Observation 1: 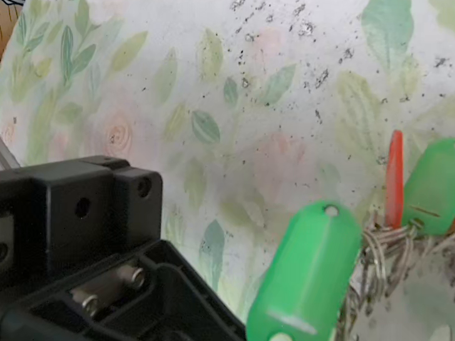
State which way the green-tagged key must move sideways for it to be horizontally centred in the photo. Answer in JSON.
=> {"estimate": "left"}
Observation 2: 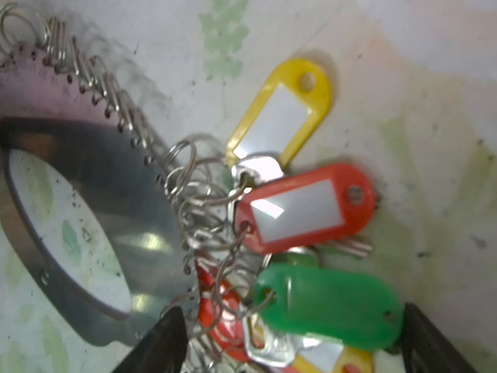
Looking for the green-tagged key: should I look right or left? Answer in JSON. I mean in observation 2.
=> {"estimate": "right"}
